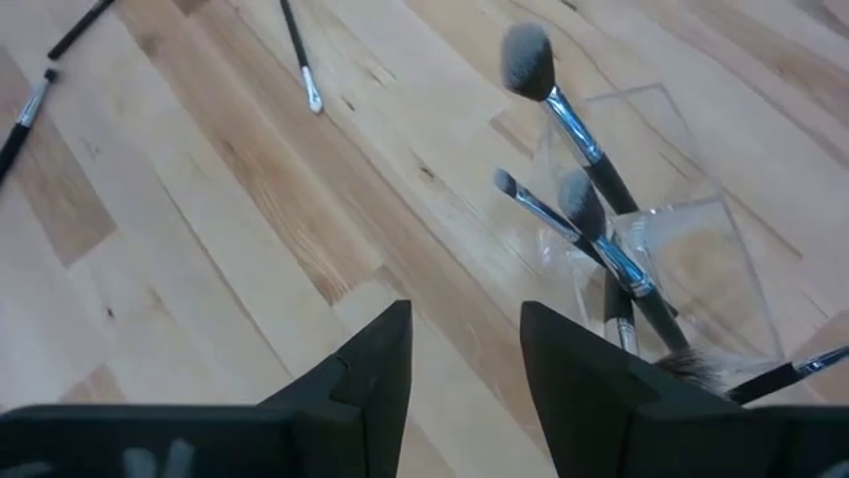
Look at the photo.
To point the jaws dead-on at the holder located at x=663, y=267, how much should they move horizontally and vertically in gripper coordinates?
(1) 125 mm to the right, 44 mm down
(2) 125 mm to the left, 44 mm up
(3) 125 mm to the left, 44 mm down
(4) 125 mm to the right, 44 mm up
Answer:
1
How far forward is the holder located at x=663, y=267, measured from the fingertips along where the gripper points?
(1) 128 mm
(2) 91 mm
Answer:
1
